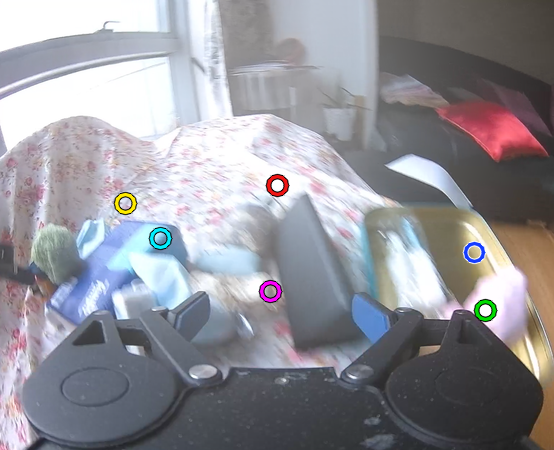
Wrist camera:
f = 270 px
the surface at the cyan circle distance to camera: 259 millimetres.
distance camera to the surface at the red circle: 440 millimetres.
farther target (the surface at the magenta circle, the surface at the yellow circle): The surface at the yellow circle.
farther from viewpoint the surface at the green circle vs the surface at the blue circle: The surface at the blue circle.
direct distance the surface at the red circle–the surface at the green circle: 352 millimetres.
